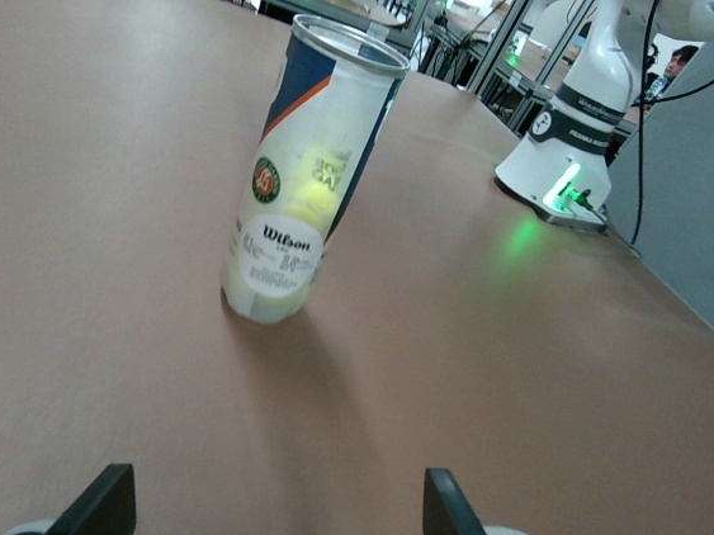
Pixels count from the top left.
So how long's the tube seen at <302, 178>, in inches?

8.4 in

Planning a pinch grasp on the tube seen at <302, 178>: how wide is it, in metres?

0.068 m

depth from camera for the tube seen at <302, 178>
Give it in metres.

0.313 m

